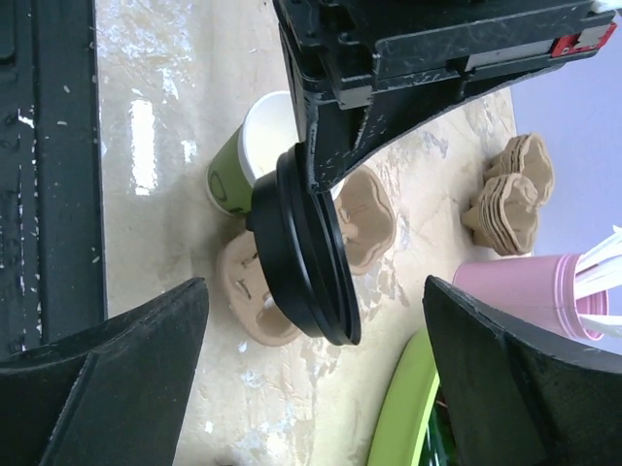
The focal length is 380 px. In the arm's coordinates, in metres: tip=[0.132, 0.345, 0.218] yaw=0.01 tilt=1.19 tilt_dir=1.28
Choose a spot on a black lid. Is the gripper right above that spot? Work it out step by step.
Black lid: pixel (293, 222)
Going straight down, the gripper lands at: (166, 302)
Offset right in the image ~ 0.010 m
Offset up in the image ~ 0.034 m
Image right, in the arm's axes = (cos(yaw), sin(yaw)) = (cos(0.01), sin(0.01)) = (1.000, 0.010)
Image up, in the arm's axes = (-sin(yaw), cos(yaw)) = (-0.010, 1.000)
Move = offset right * image right + offset up * image up = 0.010 * (1.000, 0.010) + 0.034 * (-0.010, 1.000) = (0.010, 0.034) m
Target = tip + move = (0.132, 0.345) + (0.010, 0.034) = (0.142, 0.379) m
Distance to move = sqrt(0.010**2 + 0.034**2) = 0.035 m
Lined up (within 0.02 m)? 0.035 >= 0.02, so no
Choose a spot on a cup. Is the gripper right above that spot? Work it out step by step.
Cup: pixel (532, 288)
Going straight down, the gripper lands at: (166, 302)
Offset right in the image ~ 0.392 m
Offset up in the image ~ 0.023 m
Image right, in the arm's axes = (cos(yaw), sin(yaw)) = (cos(0.01), sin(0.01)) = (1.000, 0.010)
Image up, in the arm's axes = (-sin(yaw), cos(yaw)) = (-0.010, 1.000)
Move = offset right * image right + offset up * image up = 0.392 * (1.000, 0.010) + 0.023 * (-0.010, 1.000) = (0.392, 0.027) m
Target = tip + move = (0.132, 0.345) + (0.392, 0.027) = (0.524, 0.372) m
Distance to move = sqrt(0.392**2 + 0.027**2) = 0.393 m
Lined up (within 0.02 m)? 0.393 >= 0.02, so no
